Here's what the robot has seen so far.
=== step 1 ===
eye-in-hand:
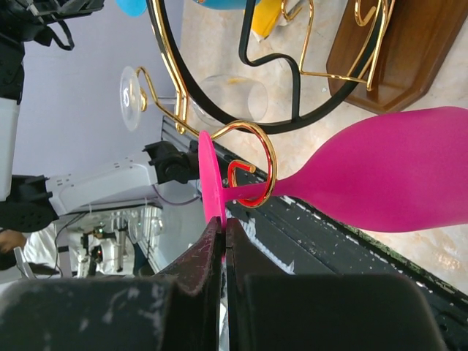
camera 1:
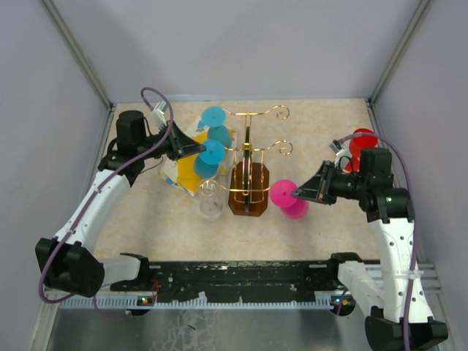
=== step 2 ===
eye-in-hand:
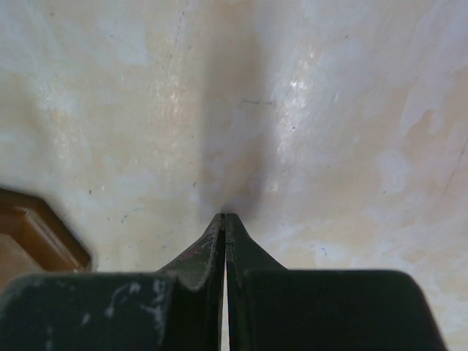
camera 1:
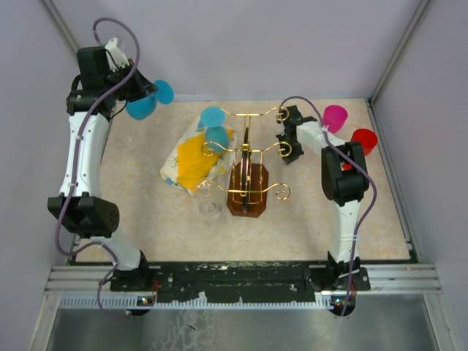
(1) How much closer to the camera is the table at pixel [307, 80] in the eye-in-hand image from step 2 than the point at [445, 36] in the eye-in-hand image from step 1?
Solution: 16.7 centimetres
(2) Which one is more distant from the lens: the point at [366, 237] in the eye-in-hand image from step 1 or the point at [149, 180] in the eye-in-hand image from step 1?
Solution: the point at [149, 180] in the eye-in-hand image from step 1
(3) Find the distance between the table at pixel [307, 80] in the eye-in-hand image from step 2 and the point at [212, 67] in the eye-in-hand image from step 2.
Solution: around 3.8 centimetres
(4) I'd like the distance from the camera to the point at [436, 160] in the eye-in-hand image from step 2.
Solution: around 13.1 centimetres
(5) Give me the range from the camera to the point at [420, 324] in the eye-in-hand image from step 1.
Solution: around 3.1 centimetres
